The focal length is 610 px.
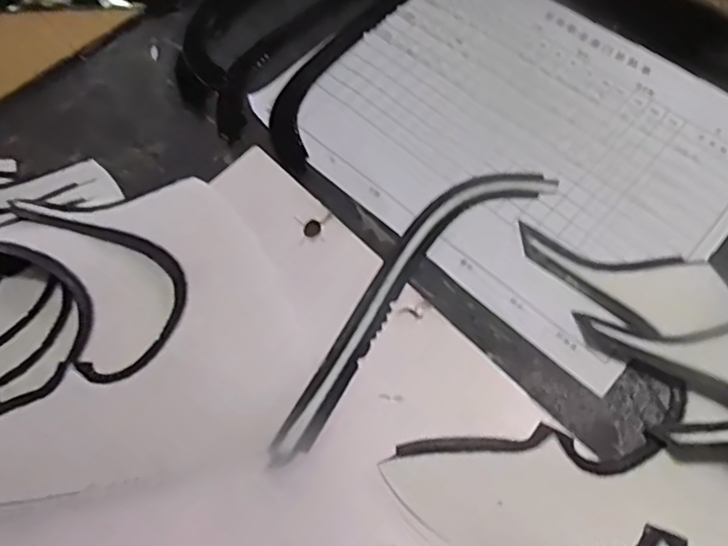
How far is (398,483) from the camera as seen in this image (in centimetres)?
30.4

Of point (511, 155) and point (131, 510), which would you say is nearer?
point (131, 510)

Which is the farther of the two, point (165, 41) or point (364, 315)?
point (165, 41)

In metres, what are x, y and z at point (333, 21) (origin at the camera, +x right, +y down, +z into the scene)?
(-0.022, -0.183, 0.436)

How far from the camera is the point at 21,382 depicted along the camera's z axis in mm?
346

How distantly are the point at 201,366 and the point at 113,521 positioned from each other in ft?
0.267

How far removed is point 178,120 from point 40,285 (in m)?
0.134

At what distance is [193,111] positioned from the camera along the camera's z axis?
421 mm

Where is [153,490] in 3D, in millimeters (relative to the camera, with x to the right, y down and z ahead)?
(-103, 107, 320)

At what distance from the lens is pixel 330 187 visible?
38.2cm

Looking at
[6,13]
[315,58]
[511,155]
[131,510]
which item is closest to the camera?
[131,510]

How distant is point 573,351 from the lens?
0.317 metres

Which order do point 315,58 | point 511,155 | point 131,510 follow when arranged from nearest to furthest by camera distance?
point 131,510 → point 511,155 → point 315,58

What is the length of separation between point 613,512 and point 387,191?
0.699ft

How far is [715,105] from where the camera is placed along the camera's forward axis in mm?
362

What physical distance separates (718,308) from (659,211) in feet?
0.212

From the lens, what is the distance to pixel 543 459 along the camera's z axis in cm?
29.5

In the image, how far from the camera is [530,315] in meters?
0.328

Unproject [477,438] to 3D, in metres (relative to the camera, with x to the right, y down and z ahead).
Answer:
(0.057, 0.082, 0.305)

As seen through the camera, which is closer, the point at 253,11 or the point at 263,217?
the point at 263,217

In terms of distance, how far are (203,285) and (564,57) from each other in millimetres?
276

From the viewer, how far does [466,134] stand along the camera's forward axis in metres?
0.380

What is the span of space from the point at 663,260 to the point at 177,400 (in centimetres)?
27.3
